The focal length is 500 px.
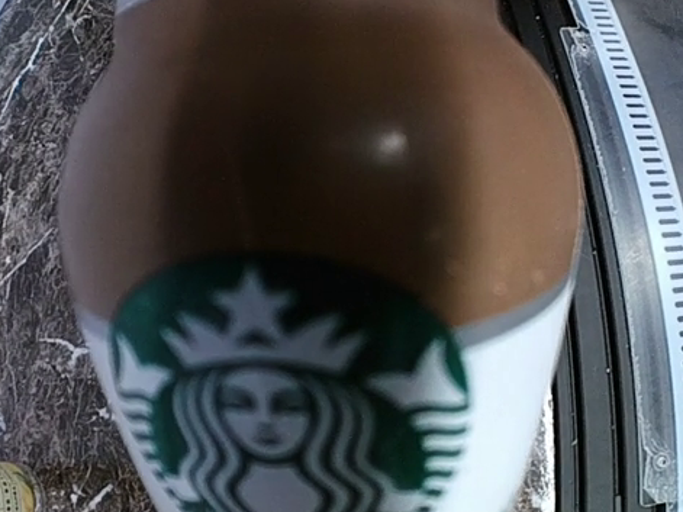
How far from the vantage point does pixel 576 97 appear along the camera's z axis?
37.3 cm

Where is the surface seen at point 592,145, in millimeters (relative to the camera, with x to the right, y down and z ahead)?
(200, -86, 356)

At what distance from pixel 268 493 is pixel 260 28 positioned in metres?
0.054

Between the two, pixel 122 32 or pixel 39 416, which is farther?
pixel 39 416

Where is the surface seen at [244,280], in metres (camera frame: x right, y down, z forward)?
(-0.010, 0.002, 0.049)

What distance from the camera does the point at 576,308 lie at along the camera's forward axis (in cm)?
31.9

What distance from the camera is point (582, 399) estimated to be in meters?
0.298

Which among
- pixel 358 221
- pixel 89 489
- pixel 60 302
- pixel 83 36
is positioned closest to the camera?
pixel 358 221

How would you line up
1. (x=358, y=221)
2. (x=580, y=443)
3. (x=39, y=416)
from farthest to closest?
(x=39, y=416) → (x=580, y=443) → (x=358, y=221)

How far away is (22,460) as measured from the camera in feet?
1.128

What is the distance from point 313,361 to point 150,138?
2.9 cm

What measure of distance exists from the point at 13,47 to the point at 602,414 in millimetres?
783

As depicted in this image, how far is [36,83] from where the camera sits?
0.500 meters

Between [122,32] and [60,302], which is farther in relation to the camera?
[60,302]

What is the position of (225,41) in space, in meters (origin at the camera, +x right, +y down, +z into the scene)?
(-0.012, -0.022, 0.048)

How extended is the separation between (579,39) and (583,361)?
11.41 inches

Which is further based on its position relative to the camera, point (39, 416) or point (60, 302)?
point (60, 302)

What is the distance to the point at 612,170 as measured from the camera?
13.66 inches

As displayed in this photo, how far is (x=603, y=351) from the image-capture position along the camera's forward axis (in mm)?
305

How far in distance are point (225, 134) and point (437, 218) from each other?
0.023 metres

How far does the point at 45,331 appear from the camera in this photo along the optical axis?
381 mm

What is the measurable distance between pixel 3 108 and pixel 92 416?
0.407 meters

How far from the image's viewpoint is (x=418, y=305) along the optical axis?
0.050 m
